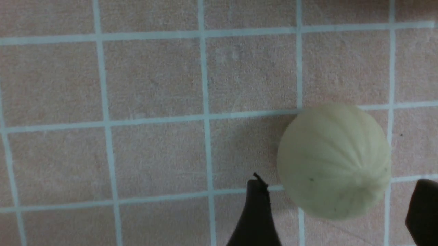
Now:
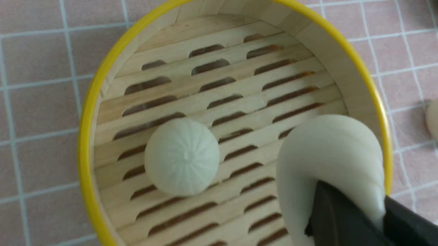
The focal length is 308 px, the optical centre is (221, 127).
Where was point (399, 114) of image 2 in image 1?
out of view
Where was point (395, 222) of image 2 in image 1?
on the gripper
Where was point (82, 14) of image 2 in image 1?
out of view
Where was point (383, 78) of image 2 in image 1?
out of view
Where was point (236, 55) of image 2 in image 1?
out of view
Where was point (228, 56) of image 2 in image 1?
out of view
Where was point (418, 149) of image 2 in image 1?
out of view
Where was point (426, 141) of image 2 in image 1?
out of view
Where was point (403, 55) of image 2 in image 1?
out of view
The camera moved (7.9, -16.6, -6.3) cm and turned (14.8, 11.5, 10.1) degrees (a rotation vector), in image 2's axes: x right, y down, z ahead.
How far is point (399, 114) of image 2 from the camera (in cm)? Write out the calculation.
Same point in image 1: out of view, so can't triangulate
Estimated depth ≈ 34.6 cm
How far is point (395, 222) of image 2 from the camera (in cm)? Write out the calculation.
Same point in image 1: it moves with the camera, so can't triangulate
Estimated depth ≈ 8.6 cm
